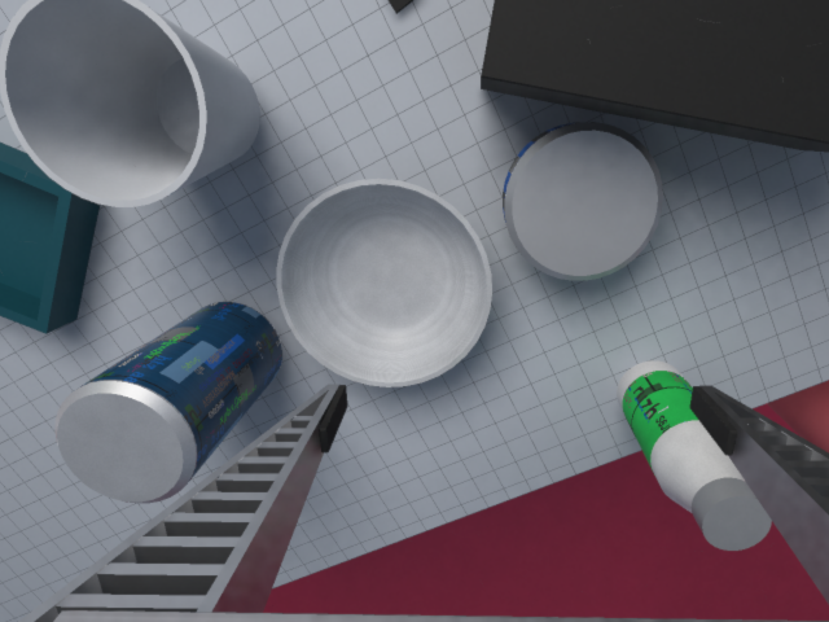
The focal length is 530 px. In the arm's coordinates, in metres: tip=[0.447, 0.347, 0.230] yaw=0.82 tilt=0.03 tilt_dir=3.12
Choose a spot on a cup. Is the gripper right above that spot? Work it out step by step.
Cup: at (121, 100)
Going straight down, the gripper lands at: (492, 219)
Offset right in the image: about -0.198 m
Offset up in the image: about 0.067 m
Image right, in the arm's axes = (cos(yaw), sin(yaw)) = (cos(0.82), sin(0.82)) = (0.682, 0.731)
Image up, in the arm's axes = (-sin(yaw), cos(yaw)) = (-0.731, 0.682)
Move = offset right * image right + offset up * image up = -0.198 * (0.682, 0.731) + 0.067 * (-0.731, 0.682) = (-0.184, -0.099) m
New position = tip + move = (0.447, 0.347) + (-0.184, -0.099) = (0.263, 0.248) m
Distance to move = sqrt((-0.184)^2 + (-0.099)^2) = 0.209 m
Lined up (within 0.02 m)? 0.209 >= 0.02, so no
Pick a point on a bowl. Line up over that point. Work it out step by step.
Bowl: at (384, 283)
Going straight down, the gripper lands at: (492, 219)
Offset right in the image: about -0.068 m
Offset up in the image: about -0.040 m
Image right, in the arm's axes = (cos(yaw), sin(yaw)) = (cos(0.82), sin(0.82)) = (0.682, 0.731)
Image up, in the arm's axes = (-sin(yaw), cos(yaw)) = (-0.731, 0.682)
Move = offset right * image right + offset up * image up = -0.068 * (0.682, 0.731) + (-0.040) * (-0.731, 0.682) = (-0.017, -0.077) m
New position = tip + move = (0.447, 0.347) + (-0.017, -0.077) = (0.430, 0.270) m
Distance to move = sqrt((-0.017)^2 + (-0.077)^2) = 0.079 m
Already lined up (within 0.02 m)? 0.079 >= 0.02, so no
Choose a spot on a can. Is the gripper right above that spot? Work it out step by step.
Can: at (582, 200)
Going straight down, the gripper lands at: (492, 219)
Offset right in the image: about 0.047 m
Offset up in the image: about 0.015 m
Image right, in the arm's axes = (cos(yaw), sin(yaw)) = (cos(0.82), sin(0.82)) = (0.682, 0.731)
Image up, in the arm's axes = (-sin(yaw), cos(yaw)) = (-0.731, 0.682)
Move = offset right * image right + offset up * image up = 0.047 * (0.682, 0.731) + 0.015 * (-0.731, 0.682) = (0.021, 0.045) m
New position = tip + move = (0.447, 0.347) + (0.021, 0.045) = (0.468, 0.392) m
Distance to move = sqrt(0.021^2 + 0.045^2) = 0.050 m
Lined up (within 0.02 m)? 0.050 >= 0.02, so no
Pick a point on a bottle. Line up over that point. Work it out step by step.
Bottle: at (689, 458)
Going straight down, the gripper lands at: (492, 219)
Offset right in the image: about 0.096 m
Offset up in the image: about -0.100 m
Image right, in the arm's axes = (cos(yaw), sin(yaw)) = (cos(0.82), sin(0.82)) = (0.682, 0.731)
Image up, in the arm's axes = (-sin(yaw), cos(yaw)) = (-0.731, 0.682)
Move = offset right * image right + offset up * image up = 0.096 * (0.682, 0.731) + (-0.100) * (-0.731, 0.682) = (0.139, 0.002) m
New position = tip + move = (0.447, 0.347) + (0.139, 0.002) = (0.586, 0.349) m
Distance to move = sqrt(0.139^2 + 0.002^2) = 0.139 m
Already lined up (within 0.02 m)? 0.139 >= 0.02, so no
